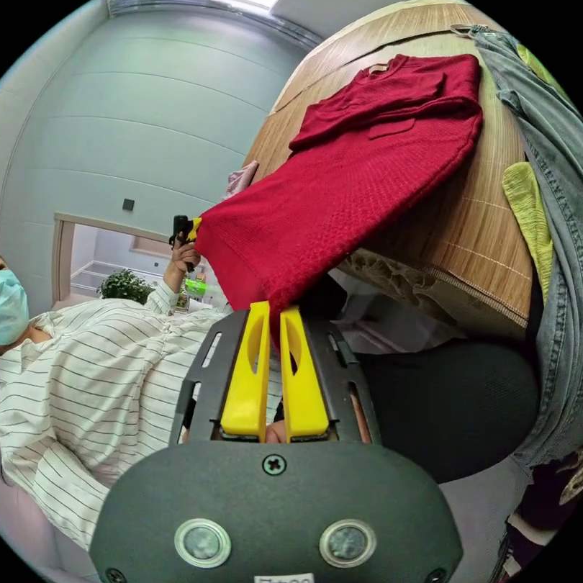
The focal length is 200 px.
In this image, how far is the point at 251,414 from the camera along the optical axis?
59 mm

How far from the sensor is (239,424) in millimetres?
56

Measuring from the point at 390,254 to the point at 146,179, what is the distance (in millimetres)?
2136

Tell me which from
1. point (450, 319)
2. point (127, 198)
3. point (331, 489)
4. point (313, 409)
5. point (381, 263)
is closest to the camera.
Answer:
point (331, 489)

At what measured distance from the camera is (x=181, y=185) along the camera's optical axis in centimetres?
163.6

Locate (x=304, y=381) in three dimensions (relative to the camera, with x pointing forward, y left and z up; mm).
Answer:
(72, -5, -34)

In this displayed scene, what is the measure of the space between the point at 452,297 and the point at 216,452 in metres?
0.288

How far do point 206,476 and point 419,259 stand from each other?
300mm

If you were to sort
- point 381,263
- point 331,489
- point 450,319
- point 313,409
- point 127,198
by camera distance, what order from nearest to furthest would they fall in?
point 331,489 < point 313,409 < point 450,319 < point 381,263 < point 127,198

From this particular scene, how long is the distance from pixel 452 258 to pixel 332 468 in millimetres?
262

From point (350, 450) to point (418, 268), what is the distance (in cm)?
26.4

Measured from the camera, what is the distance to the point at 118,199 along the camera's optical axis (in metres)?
1.351

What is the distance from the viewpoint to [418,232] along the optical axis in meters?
0.249

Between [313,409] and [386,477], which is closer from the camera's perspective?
[386,477]

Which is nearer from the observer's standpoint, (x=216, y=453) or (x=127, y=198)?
(x=216, y=453)

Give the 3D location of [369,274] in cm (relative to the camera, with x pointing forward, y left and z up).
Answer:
(37.4, -15.1, 3.5)

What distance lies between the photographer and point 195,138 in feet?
4.846

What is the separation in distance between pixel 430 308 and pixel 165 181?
2.184m

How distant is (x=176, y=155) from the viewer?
1.473 m

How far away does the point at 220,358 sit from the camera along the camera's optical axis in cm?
7.8

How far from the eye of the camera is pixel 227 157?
5.675 ft

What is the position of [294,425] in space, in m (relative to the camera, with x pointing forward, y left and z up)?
(0.057, -0.002, -0.044)

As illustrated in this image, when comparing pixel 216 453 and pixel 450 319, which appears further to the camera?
pixel 450 319
